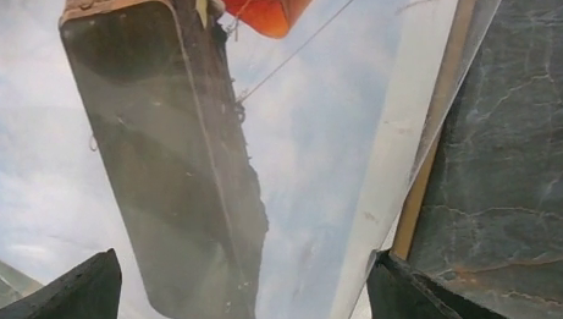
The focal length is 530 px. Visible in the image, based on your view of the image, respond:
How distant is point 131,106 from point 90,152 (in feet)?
0.120

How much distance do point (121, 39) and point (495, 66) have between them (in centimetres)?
16.4

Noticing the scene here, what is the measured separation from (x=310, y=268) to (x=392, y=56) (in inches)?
3.36

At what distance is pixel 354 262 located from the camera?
20.0 centimetres

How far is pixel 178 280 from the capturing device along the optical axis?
242mm

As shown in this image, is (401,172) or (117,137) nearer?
(401,172)

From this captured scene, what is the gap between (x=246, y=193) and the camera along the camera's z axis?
0.727 feet

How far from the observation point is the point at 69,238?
10.94 inches

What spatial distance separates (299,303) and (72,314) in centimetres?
12.3

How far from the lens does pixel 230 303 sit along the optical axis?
0.750 ft

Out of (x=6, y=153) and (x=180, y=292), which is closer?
(x=180, y=292)

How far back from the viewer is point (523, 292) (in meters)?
0.178

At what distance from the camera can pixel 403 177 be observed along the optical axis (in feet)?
0.626

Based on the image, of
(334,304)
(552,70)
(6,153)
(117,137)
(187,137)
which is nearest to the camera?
(552,70)

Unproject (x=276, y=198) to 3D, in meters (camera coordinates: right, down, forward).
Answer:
(-0.002, 0.016, 0.215)

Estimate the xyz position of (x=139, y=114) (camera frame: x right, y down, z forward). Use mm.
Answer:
(-67, -21, 248)

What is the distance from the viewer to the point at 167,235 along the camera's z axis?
0.244 meters

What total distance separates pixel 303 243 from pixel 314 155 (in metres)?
0.035

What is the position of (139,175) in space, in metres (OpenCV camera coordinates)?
(-0.068, 0.008, 0.250)

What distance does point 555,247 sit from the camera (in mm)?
174

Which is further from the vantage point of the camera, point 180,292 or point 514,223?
point 180,292

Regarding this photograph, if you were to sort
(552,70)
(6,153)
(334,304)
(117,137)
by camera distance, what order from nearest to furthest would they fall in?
(552,70) → (334,304) → (117,137) → (6,153)

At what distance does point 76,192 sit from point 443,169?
0.611 ft
